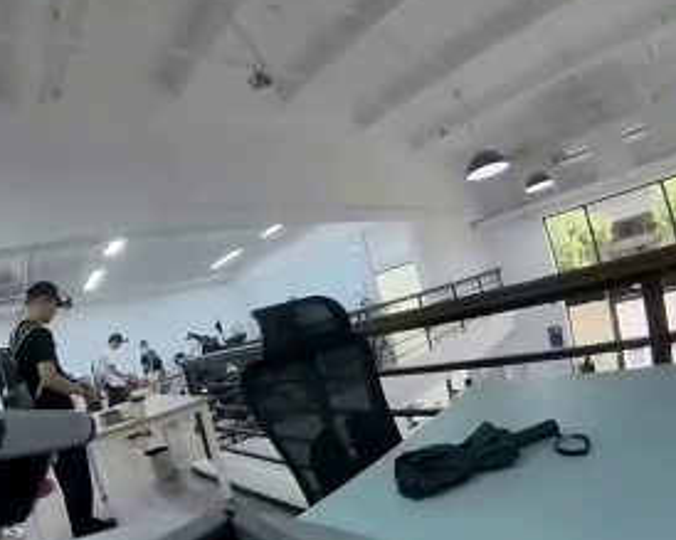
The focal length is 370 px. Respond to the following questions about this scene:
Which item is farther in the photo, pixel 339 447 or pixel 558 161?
pixel 558 161

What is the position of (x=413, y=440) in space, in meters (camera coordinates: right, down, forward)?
(0.193, 0.395, 0.845)

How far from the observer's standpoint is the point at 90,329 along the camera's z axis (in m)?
4.534

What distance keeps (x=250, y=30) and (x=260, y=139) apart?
1.196 meters

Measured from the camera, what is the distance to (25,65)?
2.038 meters

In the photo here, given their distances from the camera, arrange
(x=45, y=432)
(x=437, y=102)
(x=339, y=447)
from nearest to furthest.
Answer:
(x=45, y=432), (x=339, y=447), (x=437, y=102)

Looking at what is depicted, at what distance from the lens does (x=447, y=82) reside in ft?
16.382

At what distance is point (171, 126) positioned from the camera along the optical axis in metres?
3.343

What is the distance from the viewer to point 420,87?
4881mm

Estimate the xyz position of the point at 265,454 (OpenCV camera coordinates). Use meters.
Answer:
(-0.490, 1.359, 2.481)

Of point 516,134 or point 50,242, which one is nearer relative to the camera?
point 50,242

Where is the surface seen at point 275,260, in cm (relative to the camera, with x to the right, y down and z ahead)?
(-98.1, -17.0, 588.0)

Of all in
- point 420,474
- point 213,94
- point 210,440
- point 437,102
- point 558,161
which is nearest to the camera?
point 420,474

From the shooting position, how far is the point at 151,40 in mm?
2727

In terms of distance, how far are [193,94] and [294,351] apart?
3.496m

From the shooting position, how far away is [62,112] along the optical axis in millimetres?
2574

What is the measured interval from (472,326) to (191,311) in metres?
4.755

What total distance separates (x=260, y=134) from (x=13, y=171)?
2621 mm

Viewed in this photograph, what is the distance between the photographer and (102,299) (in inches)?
187.91

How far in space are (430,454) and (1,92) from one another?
3799 mm

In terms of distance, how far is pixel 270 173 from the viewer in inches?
161.68

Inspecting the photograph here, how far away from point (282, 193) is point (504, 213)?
4.776 meters
